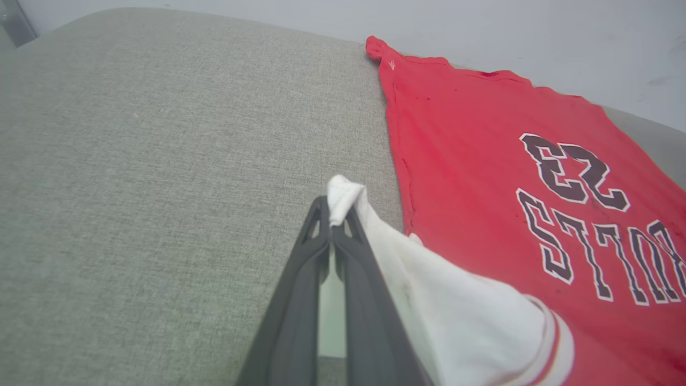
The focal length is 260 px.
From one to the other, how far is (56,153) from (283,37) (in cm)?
26.5

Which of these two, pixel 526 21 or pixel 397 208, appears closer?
pixel 397 208

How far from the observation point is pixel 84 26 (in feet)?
0.94

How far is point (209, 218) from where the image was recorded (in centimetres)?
15.4

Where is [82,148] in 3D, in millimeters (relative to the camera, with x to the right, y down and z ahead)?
(-174, -23, 170)

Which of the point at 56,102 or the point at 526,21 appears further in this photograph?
the point at 526,21

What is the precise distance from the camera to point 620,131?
13.20 inches

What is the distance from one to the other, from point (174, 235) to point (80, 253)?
0.05 metres

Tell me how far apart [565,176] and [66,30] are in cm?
54.6

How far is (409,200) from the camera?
18.4 centimetres

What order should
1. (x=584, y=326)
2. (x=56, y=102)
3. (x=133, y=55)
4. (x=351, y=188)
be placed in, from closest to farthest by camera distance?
(x=351, y=188)
(x=584, y=326)
(x=56, y=102)
(x=133, y=55)

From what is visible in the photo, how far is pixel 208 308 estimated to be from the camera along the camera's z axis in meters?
0.13

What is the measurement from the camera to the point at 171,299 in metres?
0.13

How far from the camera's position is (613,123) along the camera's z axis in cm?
35.6

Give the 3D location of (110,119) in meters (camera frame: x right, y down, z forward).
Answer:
(-0.170, -0.047, 0.189)

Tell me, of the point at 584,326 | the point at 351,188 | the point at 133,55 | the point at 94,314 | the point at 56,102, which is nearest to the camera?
the point at 351,188

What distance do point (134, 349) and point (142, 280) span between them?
32 mm

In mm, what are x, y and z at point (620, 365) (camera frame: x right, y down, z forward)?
(165, 107, 139)

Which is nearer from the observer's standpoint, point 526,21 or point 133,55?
point 133,55

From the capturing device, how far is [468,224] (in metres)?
0.18

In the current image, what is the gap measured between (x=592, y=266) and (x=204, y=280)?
257 mm

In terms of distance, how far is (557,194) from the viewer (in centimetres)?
22.0

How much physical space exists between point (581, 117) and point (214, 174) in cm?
44.3
